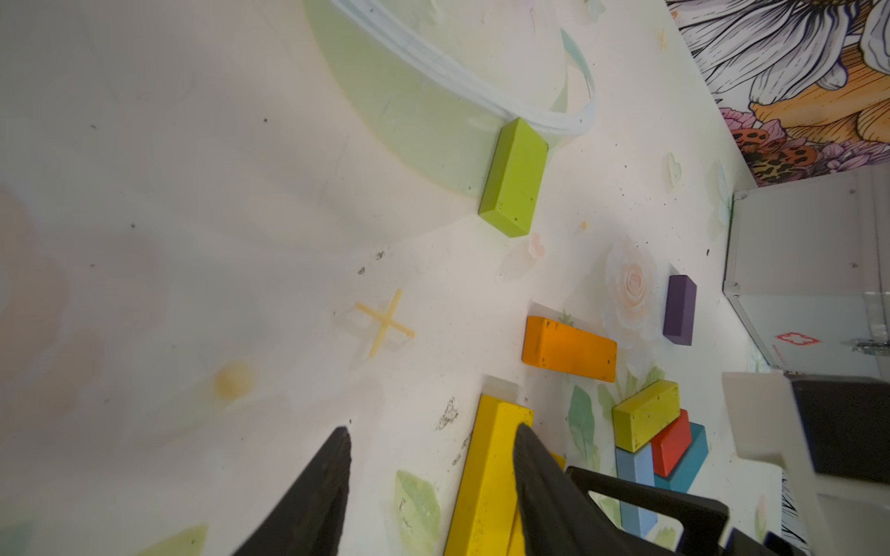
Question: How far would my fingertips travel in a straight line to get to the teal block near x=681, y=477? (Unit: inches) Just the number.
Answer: 12.4

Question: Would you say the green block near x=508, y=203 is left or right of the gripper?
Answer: right

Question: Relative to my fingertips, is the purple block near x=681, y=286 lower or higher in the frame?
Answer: Higher.

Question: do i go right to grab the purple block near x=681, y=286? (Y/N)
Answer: Y.

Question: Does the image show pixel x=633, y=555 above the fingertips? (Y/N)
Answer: N.

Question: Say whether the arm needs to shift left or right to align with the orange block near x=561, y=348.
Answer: right

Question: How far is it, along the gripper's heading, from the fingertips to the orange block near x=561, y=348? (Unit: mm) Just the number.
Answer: 92

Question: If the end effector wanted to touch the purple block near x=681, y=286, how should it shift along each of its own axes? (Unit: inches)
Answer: 9.7 right, 2.6 down, 8.2 forward

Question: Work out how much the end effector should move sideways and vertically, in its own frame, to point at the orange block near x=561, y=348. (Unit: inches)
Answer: 3.1 right, 1.7 down

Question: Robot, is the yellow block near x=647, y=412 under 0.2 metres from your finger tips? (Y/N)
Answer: N.

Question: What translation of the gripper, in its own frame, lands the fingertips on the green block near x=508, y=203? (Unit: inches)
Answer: 1.6 right, 1.5 up, 4.4 forward

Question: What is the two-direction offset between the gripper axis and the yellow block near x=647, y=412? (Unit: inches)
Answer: 6.8 right, 4.9 down

